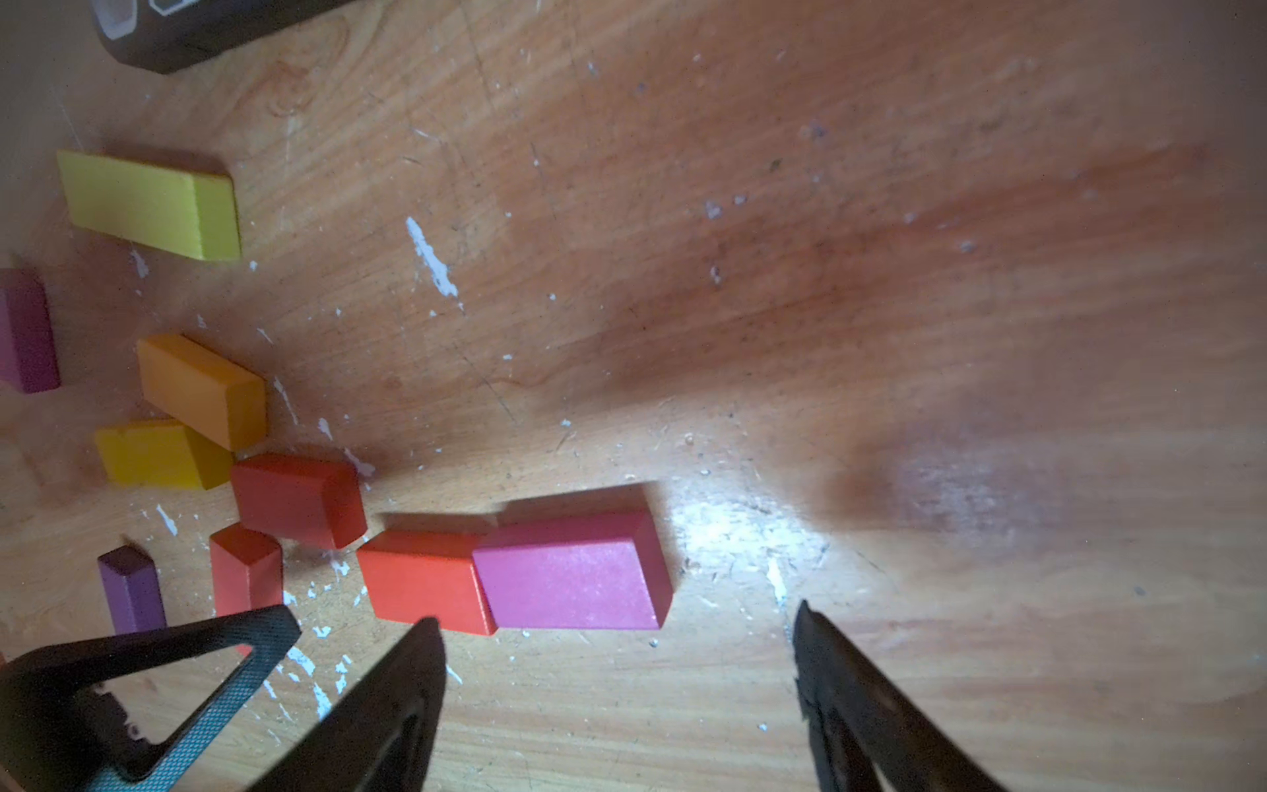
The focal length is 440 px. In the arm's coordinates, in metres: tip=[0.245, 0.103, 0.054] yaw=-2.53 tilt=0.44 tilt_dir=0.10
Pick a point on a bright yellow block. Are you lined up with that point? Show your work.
Bright yellow block: at (152, 204)
Spot straight below the gripper: (678, 532)
Gap right in the picture ≈ -0.207 m
Gap up in the picture ≈ 0.091 m
Picture right, in the arm's axes = (cos(yaw), sin(yaw)) = (cos(-2.53), sin(-2.53)) = (-0.819, -0.574)
Picture up, in the arm's axes = (-sin(yaw), cos(yaw)) = (0.574, -0.819)
Move = gap right × picture right + gap up × picture up = -0.207 × (-0.819, -0.574) + 0.091 × (0.574, -0.819) = (0.222, 0.044) m
Goal = tip + move = (0.245, 0.103) + (0.222, 0.044) = (0.467, 0.147) m
Distance to move = √(0.222² + 0.044²) = 0.226 m
Lined up (within 0.02 m)? 0.226 ≥ 0.02, so no
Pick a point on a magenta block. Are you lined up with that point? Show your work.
Magenta block: at (578, 573)
Spot straight below the gripper: (678, 532)
Gap right in the picture ≈ -0.026 m
Gap up in the picture ≈ -0.011 m
Picture right, in the arm's axes = (cos(yaw), sin(yaw)) = (cos(-2.53), sin(-2.53)) = (-0.819, -0.574)
Picture up, in the arm's axes = (-sin(yaw), cos(yaw)) = (0.574, -0.819)
Move = gap right × picture right + gap up × picture up = -0.026 × (-0.819, -0.574) + (-0.011) × (0.574, -0.819) = (0.015, 0.024) m
Goal = tip + move = (0.245, 0.103) + (0.015, 0.024) = (0.260, 0.127) m
Distance to move = √(0.015² + 0.024²) = 0.028 m
Lined up (within 0.02 m)? 0.028 ≥ 0.02, so no
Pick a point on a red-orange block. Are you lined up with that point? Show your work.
Red-orange block: at (297, 496)
Spot straight below the gripper: (678, 532)
Gap right in the picture ≈ -0.152 m
Gap up in the picture ≈ -0.013 m (measured parallel to the ground, though from here the point appears above the landing spot)
Picture right, in the arm's axes = (cos(yaw), sin(yaw)) = (cos(-2.53), sin(-2.53)) = (-0.819, -0.574)
Picture up, in the arm's axes = (-sin(yaw), cos(yaw)) = (0.574, -0.819)
Move = gap right × picture right + gap up × picture up = -0.152 × (-0.819, -0.574) + (-0.013) × (0.574, -0.819) = (0.117, 0.098) m
Goal = tip + move = (0.245, 0.103) + (0.117, 0.098) = (0.362, 0.201) m
Distance to move = √(0.117² + 0.098²) = 0.153 m
Lined up (within 0.02 m)? 0.153 ≥ 0.02, so no
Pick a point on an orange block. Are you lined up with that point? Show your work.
Orange block: at (416, 567)
Spot straight below the gripper: (678, 532)
Gap right in the picture ≈ -0.092 m
Gap up in the picture ≈ -0.027 m
Picture right, in the arm's axes = (cos(yaw), sin(yaw)) = (cos(-2.53), sin(-2.53)) = (-0.819, -0.574)
Picture up, in the arm's axes = (-sin(yaw), cos(yaw)) = (0.574, -0.819)
Move = gap right × picture right + gap up × picture up = -0.092 × (-0.819, -0.574) + (-0.027) × (0.574, -0.819) = (0.060, 0.075) m
Goal = tip + move = (0.245, 0.103) + (0.060, 0.075) = (0.305, 0.178) m
Distance to move = √(0.060² + 0.075²) = 0.096 m
Lined up (within 0.02 m)? 0.096 ≥ 0.02, so no
